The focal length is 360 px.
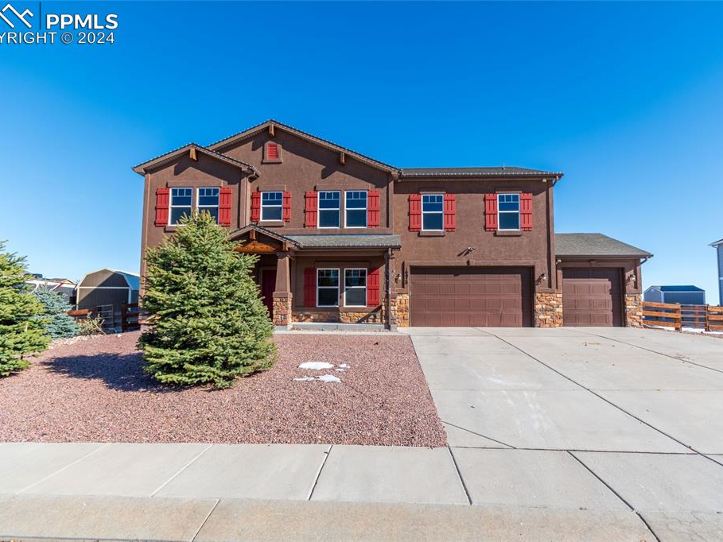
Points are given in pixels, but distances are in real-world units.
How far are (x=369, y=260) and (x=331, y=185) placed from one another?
3.59 meters

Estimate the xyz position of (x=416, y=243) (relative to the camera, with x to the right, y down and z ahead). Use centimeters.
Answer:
(229, -115, 1503)

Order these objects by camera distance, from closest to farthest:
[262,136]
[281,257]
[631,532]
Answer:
[631,532] → [281,257] → [262,136]

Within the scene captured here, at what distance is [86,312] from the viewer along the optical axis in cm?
1405

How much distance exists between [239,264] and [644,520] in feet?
20.6

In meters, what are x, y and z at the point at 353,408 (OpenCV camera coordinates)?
(-0.11, 1.95, 5.16)

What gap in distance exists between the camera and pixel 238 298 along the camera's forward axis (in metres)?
6.50

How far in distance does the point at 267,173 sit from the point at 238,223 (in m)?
2.53

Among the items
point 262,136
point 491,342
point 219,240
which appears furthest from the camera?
point 262,136

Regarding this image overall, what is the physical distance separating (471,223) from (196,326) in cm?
1201

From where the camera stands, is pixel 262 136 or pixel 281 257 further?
pixel 262 136

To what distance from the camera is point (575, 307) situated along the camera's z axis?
15.1m

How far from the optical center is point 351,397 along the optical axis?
5586mm

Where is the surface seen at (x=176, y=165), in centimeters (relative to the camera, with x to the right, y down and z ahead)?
(-766, -439, 1512)

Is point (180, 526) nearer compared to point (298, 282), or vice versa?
point (180, 526)

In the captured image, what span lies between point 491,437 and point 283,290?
1007cm

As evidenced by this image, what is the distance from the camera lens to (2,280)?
23.3ft

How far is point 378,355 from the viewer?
8677 millimetres

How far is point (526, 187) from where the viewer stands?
15.0 metres

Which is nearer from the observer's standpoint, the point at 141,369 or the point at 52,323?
the point at 141,369

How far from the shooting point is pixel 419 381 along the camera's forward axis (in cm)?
659

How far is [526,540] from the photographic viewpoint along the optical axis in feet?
8.40

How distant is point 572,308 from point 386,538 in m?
15.3
